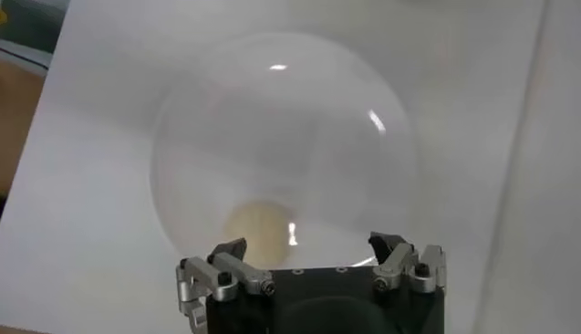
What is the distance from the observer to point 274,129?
1.233ft

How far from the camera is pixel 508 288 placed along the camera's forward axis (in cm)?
41.3

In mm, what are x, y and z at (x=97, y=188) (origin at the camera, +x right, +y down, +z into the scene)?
(-222, 25, 347)

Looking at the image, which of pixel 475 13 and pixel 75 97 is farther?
pixel 475 13

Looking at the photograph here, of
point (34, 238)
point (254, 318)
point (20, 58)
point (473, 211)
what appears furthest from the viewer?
point (20, 58)

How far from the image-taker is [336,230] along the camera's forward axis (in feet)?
1.26

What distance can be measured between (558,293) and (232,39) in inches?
22.49

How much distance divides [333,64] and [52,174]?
35.0 centimetres

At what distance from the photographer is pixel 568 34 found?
1.412ft

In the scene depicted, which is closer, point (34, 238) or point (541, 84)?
point (34, 238)

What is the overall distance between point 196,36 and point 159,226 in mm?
231

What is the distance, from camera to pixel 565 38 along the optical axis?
1.410 feet

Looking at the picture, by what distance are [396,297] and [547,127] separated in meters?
0.44

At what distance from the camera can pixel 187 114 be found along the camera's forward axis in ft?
1.17

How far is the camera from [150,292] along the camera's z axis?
13.90 inches

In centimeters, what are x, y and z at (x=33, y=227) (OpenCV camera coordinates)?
(-28.6, 6.7, 33.7)

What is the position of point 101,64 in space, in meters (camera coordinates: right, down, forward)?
(-0.219, -0.119, 0.353)

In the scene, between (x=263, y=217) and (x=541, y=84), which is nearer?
(x=263, y=217)

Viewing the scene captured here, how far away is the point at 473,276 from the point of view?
41.8 centimetres

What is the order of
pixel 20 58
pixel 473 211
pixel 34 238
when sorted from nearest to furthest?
pixel 34 238
pixel 473 211
pixel 20 58

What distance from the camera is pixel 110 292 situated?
347mm

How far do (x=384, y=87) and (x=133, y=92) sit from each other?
306mm

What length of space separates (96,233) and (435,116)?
450 millimetres
